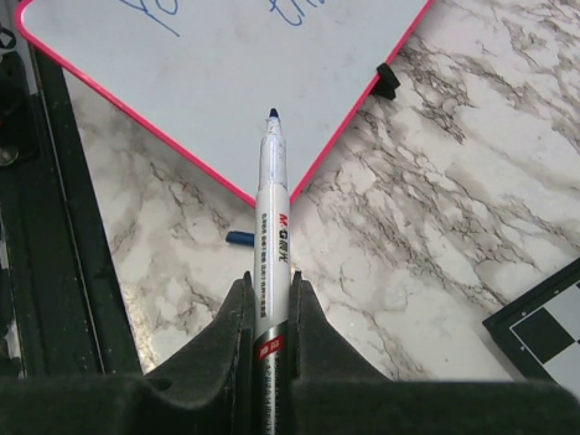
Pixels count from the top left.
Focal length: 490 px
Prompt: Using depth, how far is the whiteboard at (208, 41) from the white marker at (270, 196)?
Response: The segment joining the whiteboard at (208, 41) and the white marker at (270, 196) has a length of 38.4 centimetres.

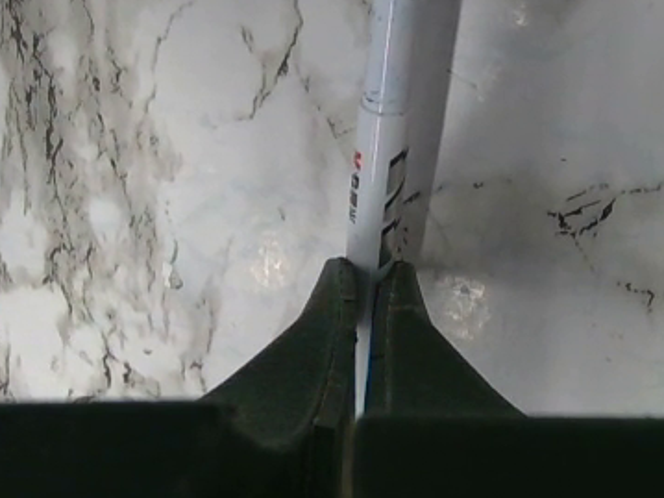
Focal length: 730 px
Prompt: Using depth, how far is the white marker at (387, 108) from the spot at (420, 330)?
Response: The segment joining the white marker at (387, 108) and the spot at (420, 330) has a length of 4.1 centimetres.

